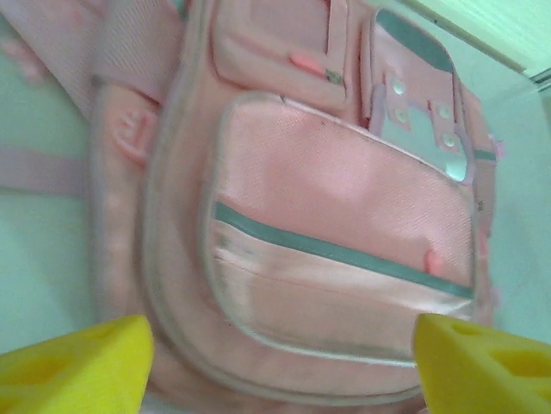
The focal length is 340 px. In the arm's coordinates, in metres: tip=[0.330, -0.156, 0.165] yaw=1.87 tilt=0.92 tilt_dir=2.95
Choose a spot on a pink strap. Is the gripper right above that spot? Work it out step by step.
Pink strap: at (27, 170)
Going straight down, the gripper lands at: (182, 323)
Error right in the picture ≈ -0.088 m
Error up in the picture ≈ 0.089 m
Picture right, in the arm's axes = (cos(yaw), sin(yaw)) = (cos(1.87), sin(1.87)) = (-0.295, 0.956)
Picture up, in the arm's axes = (-sin(yaw), cos(yaw)) = (-0.956, -0.295)
Move = error right · picture right + error up · picture up = -0.088 · (-0.295, 0.956) + 0.089 · (-0.956, -0.295) = (-0.059, -0.110) m
Goal = tip + move = (0.330, -0.156) + (-0.059, -0.110) = (0.271, -0.266) m
Length of the move = √((-0.059)² + (-0.110)²) = 0.125 m
Lined up (within 0.02 m)? 0.125 ≥ 0.02, so no
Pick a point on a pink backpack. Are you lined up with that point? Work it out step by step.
Pink backpack: at (294, 151)
Going straight down, the gripper lands at: (182, 323)
Error right in the picture ≈ 0.059 m
Error up in the picture ≈ 0.105 m
Picture right, in the arm's axes = (cos(yaw), sin(yaw)) = (cos(1.87), sin(1.87)) = (-0.295, 0.956)
Picture up, in the arm's axes = (-sin(yaw), cos(yaw)) = (-0.956, -0.295)
Move = error right · picture right + error up · picture up = 0.059 · (-0.295, 0.956) + 0.105 · (-0.956, -0.295) = (-0.118, 0.025) m
Goal = tip + move = (0.330, -0.156) + (-0.118, 0.025) = (0.212, -0.131) m
Length of the move = √((-0.118)² + 0.025²) = 0.121 m
Lined up (within 0.02 m)? 0.121 ≥ 0.02, so no
